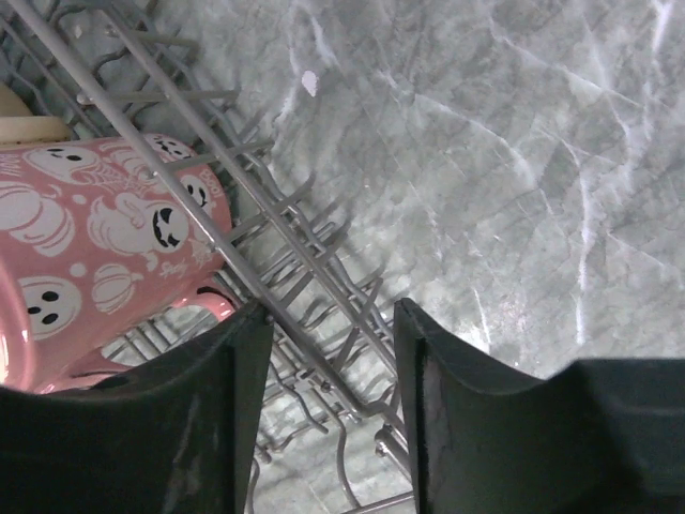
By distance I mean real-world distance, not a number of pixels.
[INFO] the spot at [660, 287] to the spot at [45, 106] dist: 336 millimetres
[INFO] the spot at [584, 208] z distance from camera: 181 millimetres
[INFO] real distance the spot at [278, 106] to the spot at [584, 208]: 148 millimetres
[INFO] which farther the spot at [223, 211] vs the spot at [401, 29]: The spot at [223, 211]
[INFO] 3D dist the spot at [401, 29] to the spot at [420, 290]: 122 millimetres
